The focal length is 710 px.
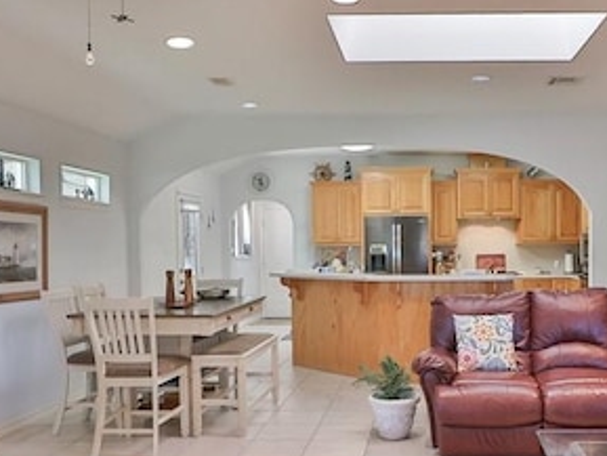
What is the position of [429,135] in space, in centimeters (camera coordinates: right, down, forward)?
(123, -89, 688)

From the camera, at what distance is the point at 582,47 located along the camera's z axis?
14.8 ft

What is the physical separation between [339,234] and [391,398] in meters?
5.50

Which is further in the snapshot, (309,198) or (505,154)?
(309,198)

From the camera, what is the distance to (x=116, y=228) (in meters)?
7.11

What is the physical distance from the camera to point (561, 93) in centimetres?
580

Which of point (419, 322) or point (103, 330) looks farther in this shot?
point (419, 322)

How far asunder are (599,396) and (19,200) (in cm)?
424

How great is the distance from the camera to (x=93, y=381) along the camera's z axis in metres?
5.71

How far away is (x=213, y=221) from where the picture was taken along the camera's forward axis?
11.0m

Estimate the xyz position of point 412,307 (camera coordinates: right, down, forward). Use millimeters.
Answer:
(1036, 753, 6610)

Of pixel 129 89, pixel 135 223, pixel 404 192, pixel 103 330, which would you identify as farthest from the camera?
pixel 404 192

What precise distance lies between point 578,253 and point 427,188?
226 cm

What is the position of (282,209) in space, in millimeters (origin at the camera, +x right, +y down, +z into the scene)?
(-303, -298, 12096)

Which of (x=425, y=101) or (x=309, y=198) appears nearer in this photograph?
(x=425, y=101)

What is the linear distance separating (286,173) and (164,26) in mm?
6526

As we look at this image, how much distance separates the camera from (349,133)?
23.0 ft

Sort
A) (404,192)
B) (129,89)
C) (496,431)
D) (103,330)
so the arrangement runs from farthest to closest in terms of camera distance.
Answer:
(404,192) → (129,89) → (103,330) → (496,431)

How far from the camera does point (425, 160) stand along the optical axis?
33.1ft

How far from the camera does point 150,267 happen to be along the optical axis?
25.7 ft

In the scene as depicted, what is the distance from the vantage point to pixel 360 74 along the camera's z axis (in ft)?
17.4

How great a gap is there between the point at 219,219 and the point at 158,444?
6.69m

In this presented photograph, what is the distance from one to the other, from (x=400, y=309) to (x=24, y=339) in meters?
3.12
